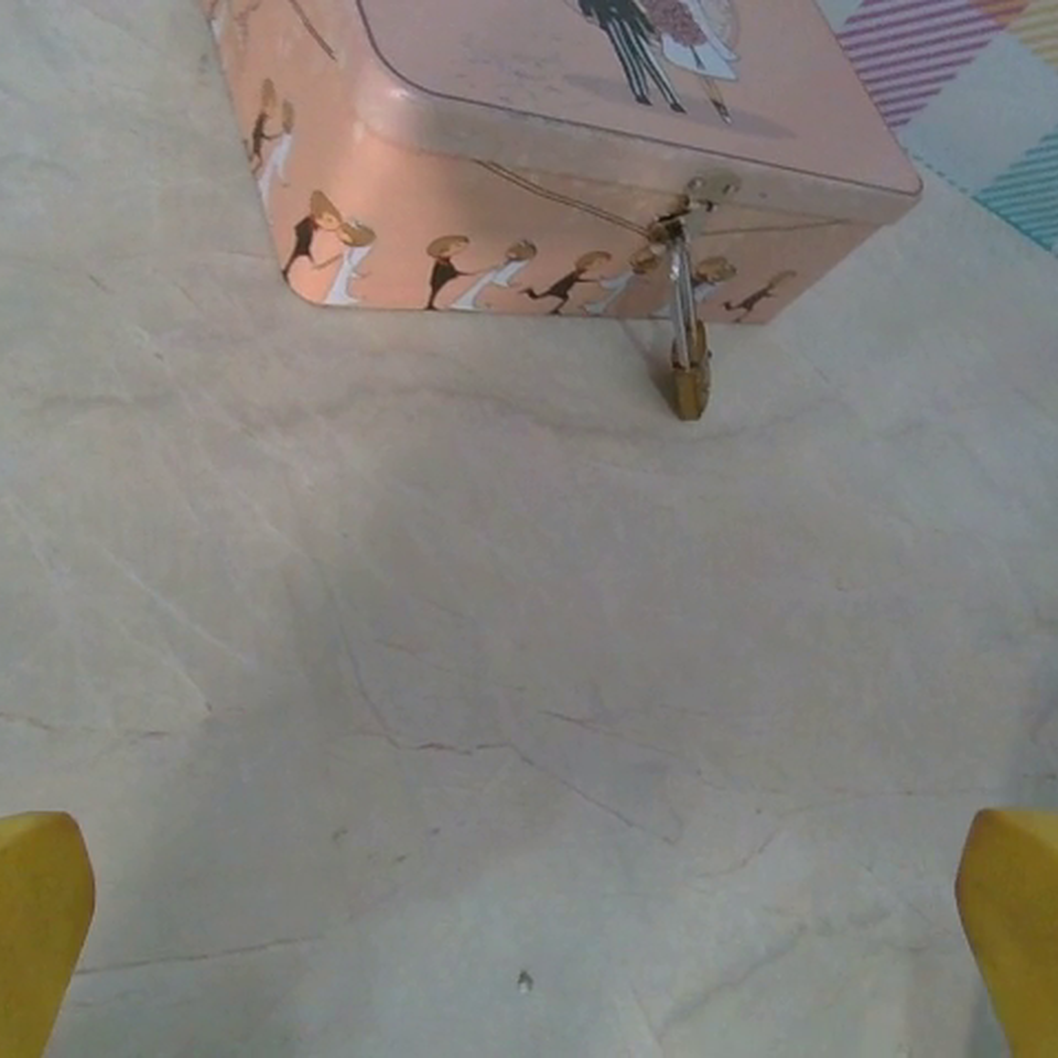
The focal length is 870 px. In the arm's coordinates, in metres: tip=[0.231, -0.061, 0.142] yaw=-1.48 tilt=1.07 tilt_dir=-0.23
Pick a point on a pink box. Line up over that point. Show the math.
Pink box: at (472, 155)
Where the gripper would land: (227, 952)
Error right in the picture ~ 0.016 m
Error up in the picture ~ 0.190 m
Picture right, in the arm's axes = (cos(yaw), sin(yaw)) = (cos(-1.48), sin(-1.48)) = (0.091, -0.996)
Picture up, in the arm's axes = (-sin(yaw), cos(yaw)) = (0.996, 0.091)
Move = error right * picture right + error up * picture up = 0.016 * (0.091, -0.996) + 0.190 * (0.996, 0.091) = (0.191, 0.001) m
Target = tip + move = (0.231, -0.061) + (0.191, 0.001) = (0.422, -0.060) m
Length of the move = sqrt(0.191**2 + 0.001**2) = 0.191 m
Already lined up (within 0.02 m)? 0.191 >= 0.02, so no
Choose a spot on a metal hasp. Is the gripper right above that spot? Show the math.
Metal hasp: at (673, 232)
Where the gripper would land: (227, 952)
Error right in the picture ~ 0.102 m
Error up in the picture ~ 0.224 m
Picture right, in the arm's axes = (cos(yaw), sin(yaw)) = (cos(-1.48), sin(-1.48)) = (0.091, -0.996)
Picture up, in the arm's axes = (-sin(yaw), cos(yaw)) = (0.996, 0.091)
Move = error right * picture right + error up * picture up = 0.102 * (0.091, -0.996) + 0.224 * (0.996, 0.091) = (0.232, -0.081) m
Target = tip + move = (0.231, -0.061) + (0.232, -0.081) = (0.463, -0.142) m
Length of the move = sqrt(0.232**2 + (-0.081)**2) = 0.246 m
Lined up (within 0.02 m)? 0.246 >= 0.02, so no
